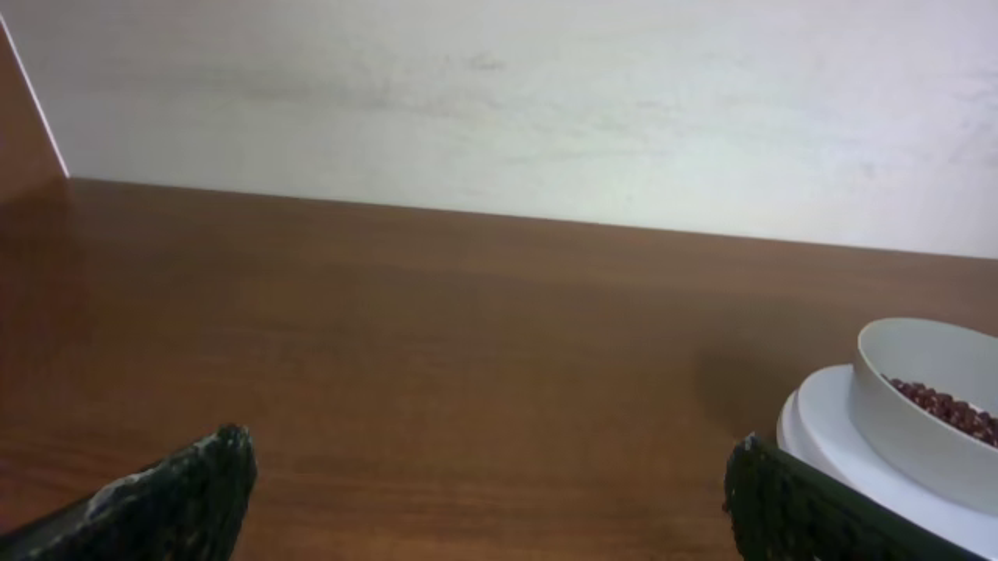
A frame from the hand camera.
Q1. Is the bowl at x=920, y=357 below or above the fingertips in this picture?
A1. above

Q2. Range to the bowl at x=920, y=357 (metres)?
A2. approx. 0.312 meters

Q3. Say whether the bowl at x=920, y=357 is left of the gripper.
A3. no

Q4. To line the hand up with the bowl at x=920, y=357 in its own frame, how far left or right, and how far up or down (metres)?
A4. right: 0.262 meters / down: 0.107 meters

